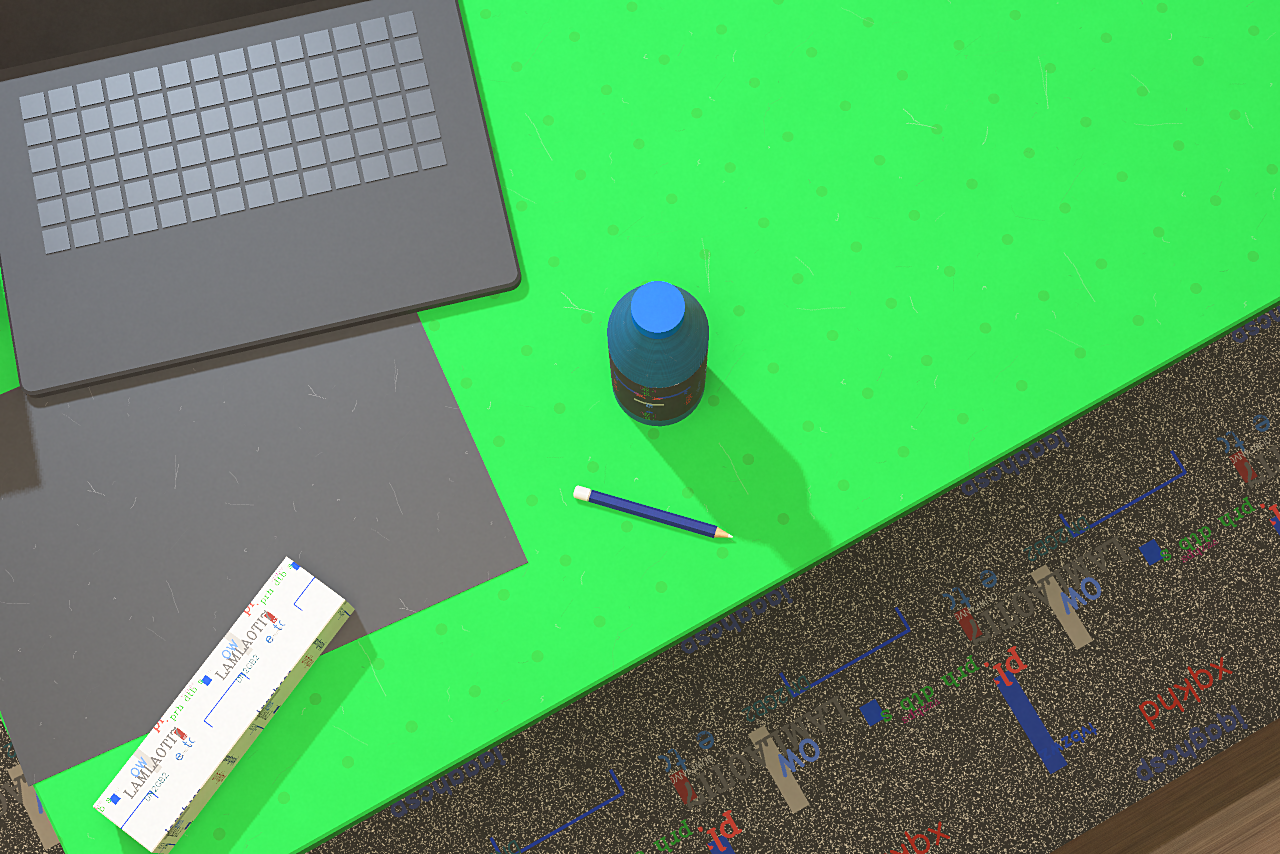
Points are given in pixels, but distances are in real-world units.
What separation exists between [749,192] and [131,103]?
0.408 m

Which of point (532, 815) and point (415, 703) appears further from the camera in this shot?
point (532, 815)

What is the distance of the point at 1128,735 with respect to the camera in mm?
1976

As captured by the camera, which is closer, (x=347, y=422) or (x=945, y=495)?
(x=347, y=422)

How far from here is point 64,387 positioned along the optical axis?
1.223 m

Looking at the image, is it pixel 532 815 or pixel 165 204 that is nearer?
pixel 165 204

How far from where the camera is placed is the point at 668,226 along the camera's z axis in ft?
4.119

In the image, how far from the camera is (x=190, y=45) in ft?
4.183

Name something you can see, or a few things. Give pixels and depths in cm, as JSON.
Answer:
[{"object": "bottle", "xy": [658, 353], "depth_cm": 109.9}, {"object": "pencil", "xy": [649, 513], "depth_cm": 120.3}]

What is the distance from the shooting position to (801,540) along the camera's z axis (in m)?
1.206

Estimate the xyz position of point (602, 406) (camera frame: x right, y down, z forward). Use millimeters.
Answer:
(-24, -13, 1227)

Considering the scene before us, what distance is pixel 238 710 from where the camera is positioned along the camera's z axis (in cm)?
114.5

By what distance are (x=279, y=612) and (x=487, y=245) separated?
0.269 m

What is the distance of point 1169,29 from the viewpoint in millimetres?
1284

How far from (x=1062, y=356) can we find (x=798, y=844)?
867 millimetres

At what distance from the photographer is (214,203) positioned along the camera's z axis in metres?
1.249

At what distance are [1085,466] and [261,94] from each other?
1.089 metres

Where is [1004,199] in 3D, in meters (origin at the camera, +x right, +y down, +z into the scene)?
(0.237, -0.148, 1.257)
